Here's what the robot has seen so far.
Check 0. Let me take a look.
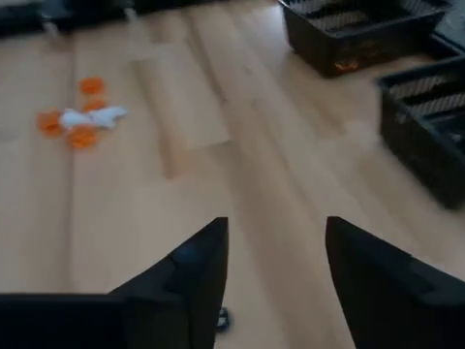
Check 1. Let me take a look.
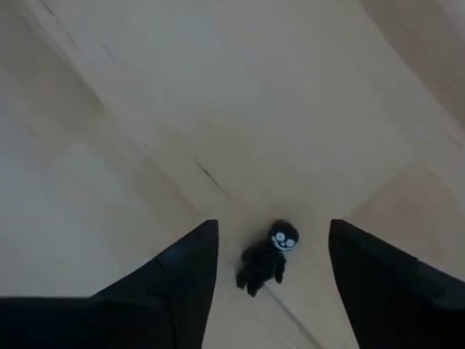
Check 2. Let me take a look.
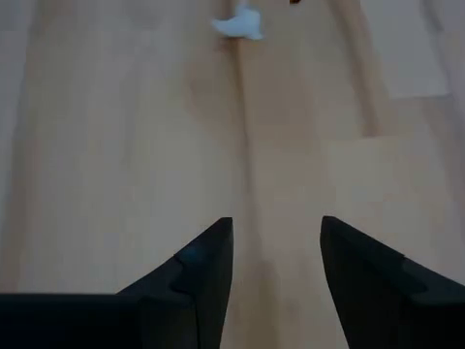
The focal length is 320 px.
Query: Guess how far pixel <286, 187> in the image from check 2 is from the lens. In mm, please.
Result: 178 millimeters
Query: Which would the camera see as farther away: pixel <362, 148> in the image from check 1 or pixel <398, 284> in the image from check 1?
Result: pixel <362, 148> in the image from check 1
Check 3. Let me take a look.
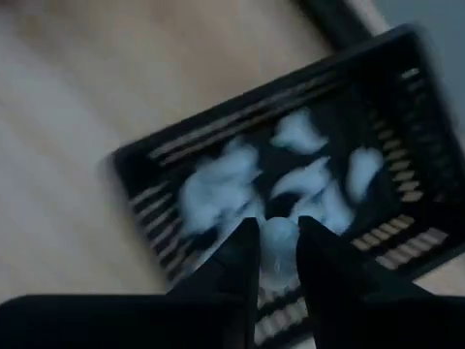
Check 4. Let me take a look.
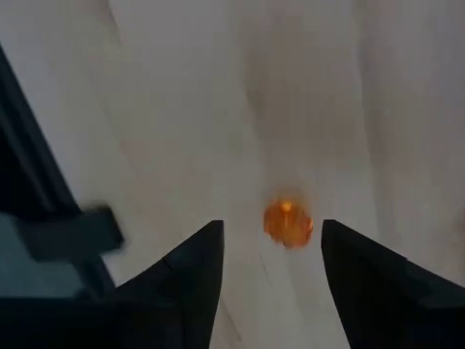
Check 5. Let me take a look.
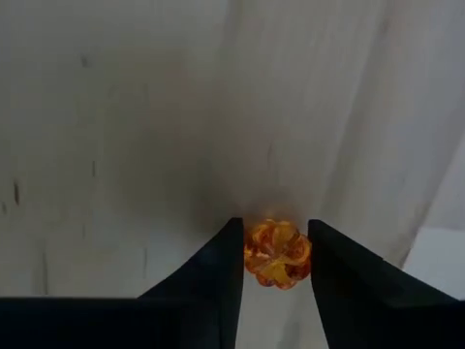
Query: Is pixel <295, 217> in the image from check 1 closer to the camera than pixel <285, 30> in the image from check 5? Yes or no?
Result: no
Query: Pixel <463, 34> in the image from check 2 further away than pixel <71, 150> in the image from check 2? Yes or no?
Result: yes
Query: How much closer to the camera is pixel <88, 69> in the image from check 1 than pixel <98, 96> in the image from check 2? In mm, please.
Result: 65 millimeters
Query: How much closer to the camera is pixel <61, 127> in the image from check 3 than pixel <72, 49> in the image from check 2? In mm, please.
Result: 31 millimeters
